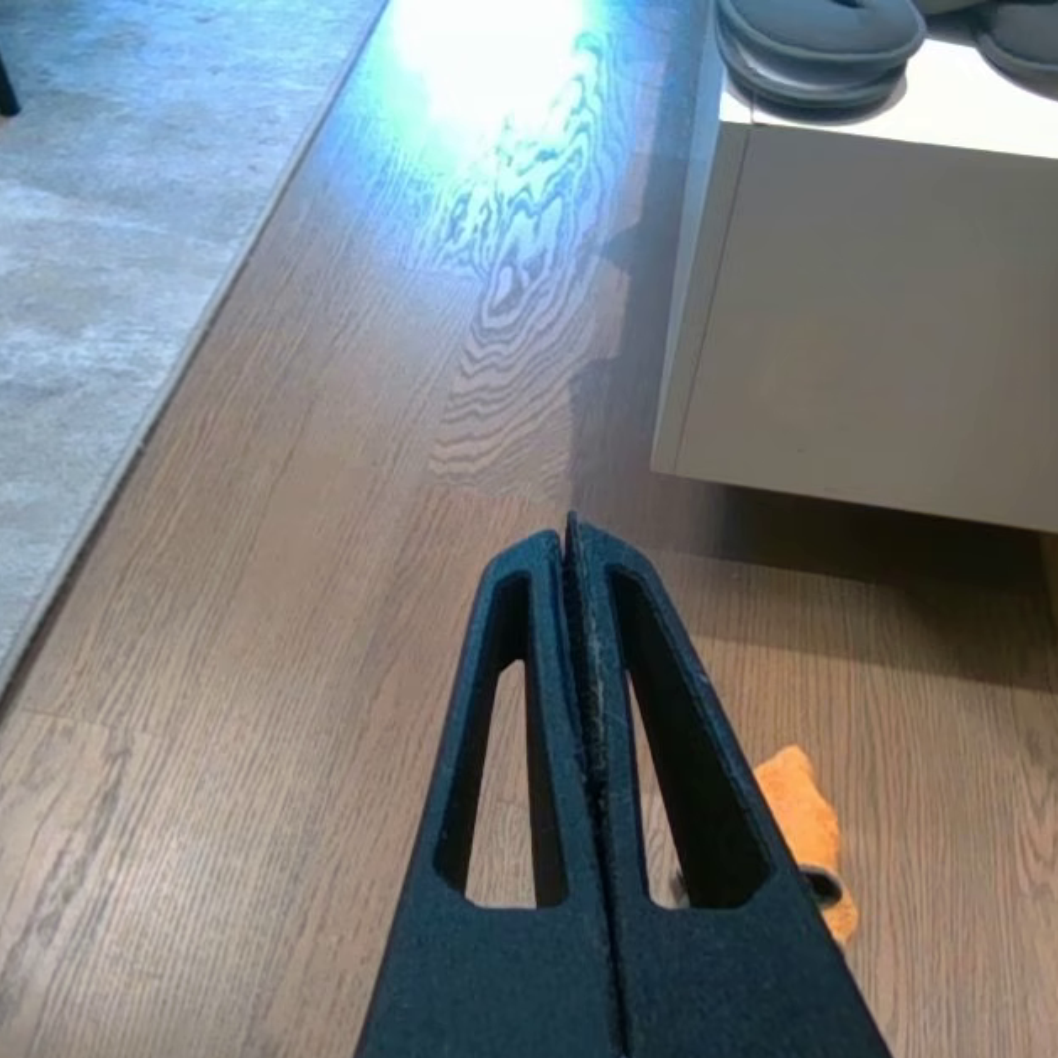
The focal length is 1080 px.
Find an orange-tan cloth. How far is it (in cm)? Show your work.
Position in the image: (799, 788)
Opposite edges: (776, 754), (857, 926)
Size in pixels = √((857 - 776)² + (926 - 754)²) = 190 px
Physical size ≈ 13.4 cm
Distance = focal length · physical size / size in pixels = 1080 · 13.4 / 190 = 76.2 cm
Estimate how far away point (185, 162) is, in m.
1.342
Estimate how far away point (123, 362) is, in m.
1.109
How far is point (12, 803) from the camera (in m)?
0.811
